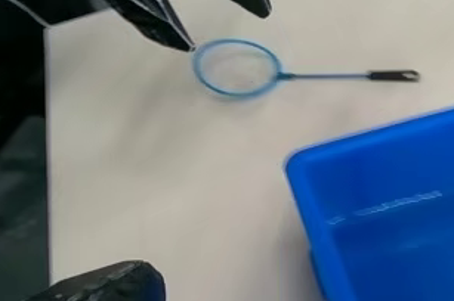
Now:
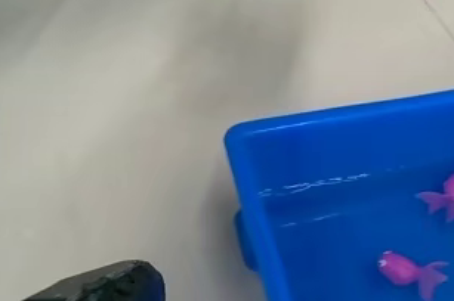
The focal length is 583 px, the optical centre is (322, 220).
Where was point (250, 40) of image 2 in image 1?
[315, 83]
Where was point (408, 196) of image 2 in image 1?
out of view
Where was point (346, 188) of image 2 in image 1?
[421, 209]
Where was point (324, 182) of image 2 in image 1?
[395, 203]
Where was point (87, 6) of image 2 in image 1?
[161, 76]
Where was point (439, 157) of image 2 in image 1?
out of view
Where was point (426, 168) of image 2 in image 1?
out of view
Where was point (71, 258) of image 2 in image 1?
out of view
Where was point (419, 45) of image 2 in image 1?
out of view
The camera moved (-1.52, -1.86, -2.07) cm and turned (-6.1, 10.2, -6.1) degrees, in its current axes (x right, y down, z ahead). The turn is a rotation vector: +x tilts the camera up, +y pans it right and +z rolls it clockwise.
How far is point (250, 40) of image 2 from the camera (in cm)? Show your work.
Same point in image 1: (315, 83)
Lens distortion: small
Without the rotation = (315, 83) rotated by (6.1, -10.2, 6.1) degrees = (227, 7)
Parallax in y = 7 − 40 = -33 px
Pixels from centre = 7 − 220 = -213 px
Depth = (focal length × move down − pixels from centre × move ahead) / parallax = (583 × (-1.86) − (-213) × (-2.07)) / (-33) = (-1084.38 − 440.91) / (-33) = -1525.29 / (-33) = 46.2 cm
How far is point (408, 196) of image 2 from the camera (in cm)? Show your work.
Same point in image 1: out of view, so can't triangulate
Depth ≈ 36.4 cm
